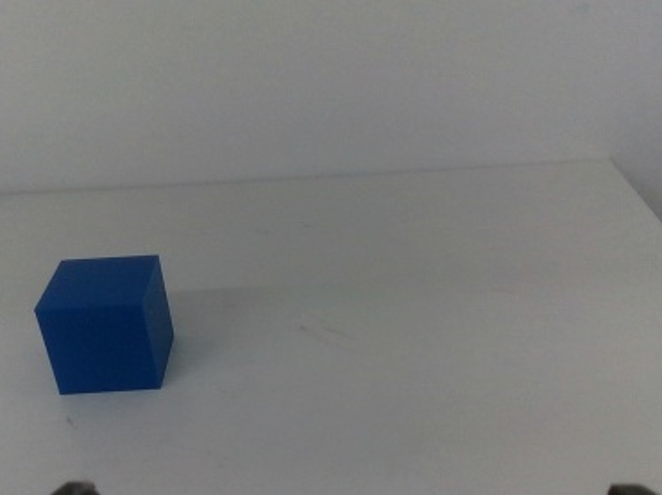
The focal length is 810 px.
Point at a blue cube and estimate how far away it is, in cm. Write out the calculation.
Location: (102, 306)
Opposite edges: (39, 328), (171, 320)
Apparent size = √((171 − 39)² + (328 − 320)²) = 132 px
True size ≈ 6.8 cm
Depth = focal length × true size ÷ apparent size = 810 × 6.8 ÷ 132 = 41.7 cm
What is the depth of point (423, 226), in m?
0.556
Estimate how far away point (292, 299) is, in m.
0.480
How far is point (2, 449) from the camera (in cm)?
37.0
